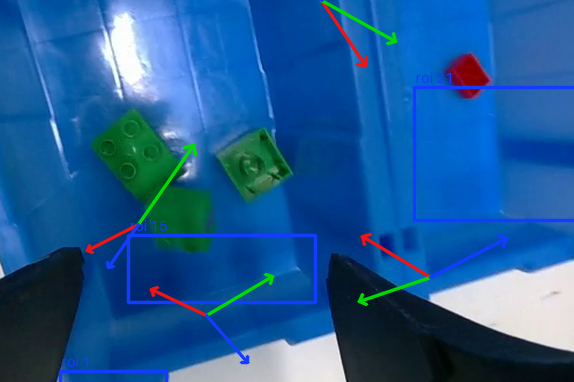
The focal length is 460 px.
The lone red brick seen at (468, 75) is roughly 2.1 centimeters across.
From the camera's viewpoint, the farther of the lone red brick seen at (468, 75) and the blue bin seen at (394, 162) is the lone red brick.
